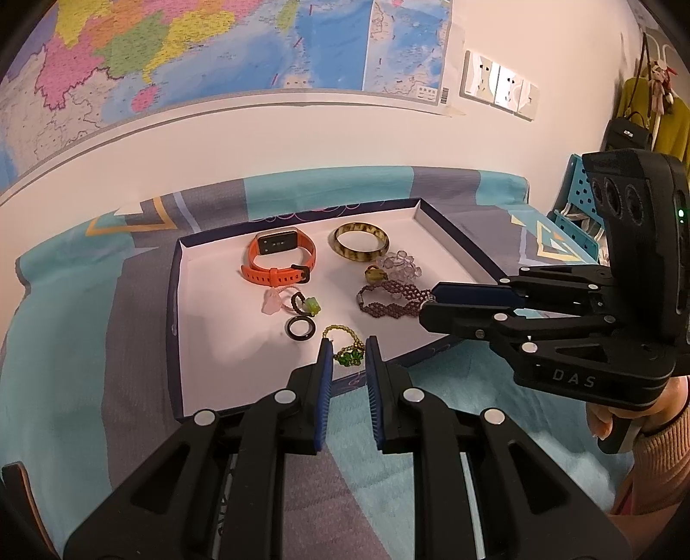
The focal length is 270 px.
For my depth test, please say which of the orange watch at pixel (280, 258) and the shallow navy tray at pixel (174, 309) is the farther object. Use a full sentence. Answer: Of the orange watch at pixel (280, 258) and the shallow navy tray at pixel (174, 309), the one farther from the camera is the orange watch.
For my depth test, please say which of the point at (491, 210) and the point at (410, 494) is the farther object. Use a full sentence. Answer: Of the point at (491, 210) and the point at (410, 494), the one farther from the camera is the point at (491, 210).
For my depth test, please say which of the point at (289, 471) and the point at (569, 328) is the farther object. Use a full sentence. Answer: Of the point at (289, 471) and the point at (569, 328), the one farther from the camera is the point at (289, 471).
